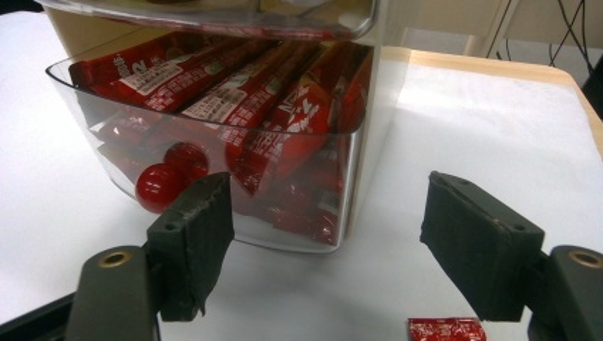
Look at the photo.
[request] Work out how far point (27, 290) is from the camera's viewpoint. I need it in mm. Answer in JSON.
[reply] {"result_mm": 139}
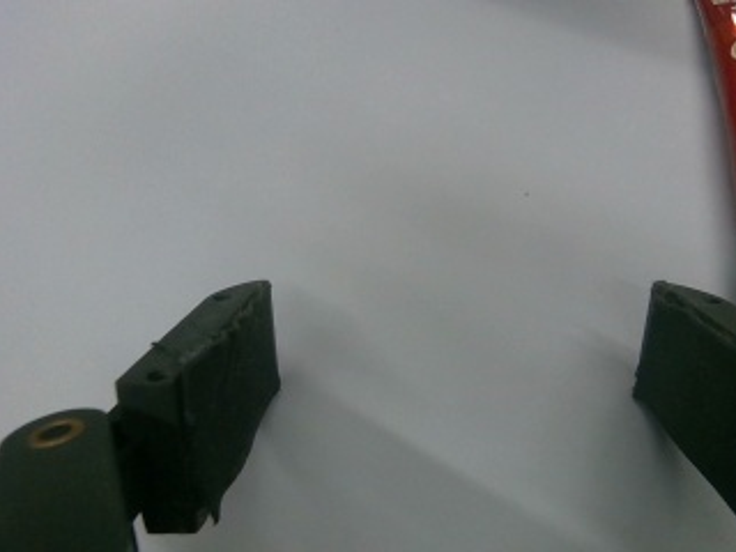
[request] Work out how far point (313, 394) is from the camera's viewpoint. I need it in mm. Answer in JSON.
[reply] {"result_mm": 106}
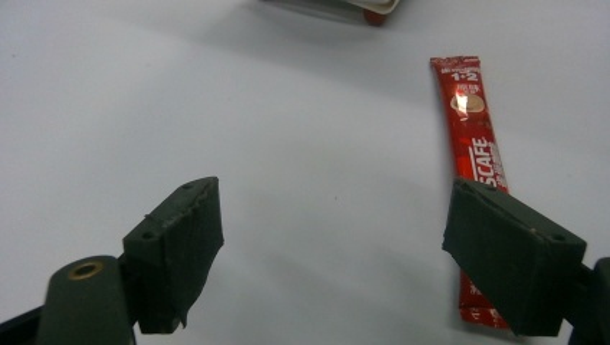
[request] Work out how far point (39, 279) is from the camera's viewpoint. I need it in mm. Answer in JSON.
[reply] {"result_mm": 124}
